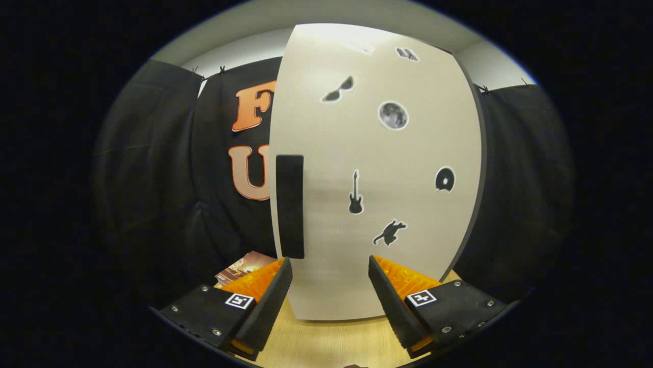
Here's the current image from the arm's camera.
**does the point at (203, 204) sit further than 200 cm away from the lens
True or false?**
False

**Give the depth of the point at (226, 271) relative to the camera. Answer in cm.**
About 43.7 cm

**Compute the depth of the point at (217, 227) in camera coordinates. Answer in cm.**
About 68.0 cm

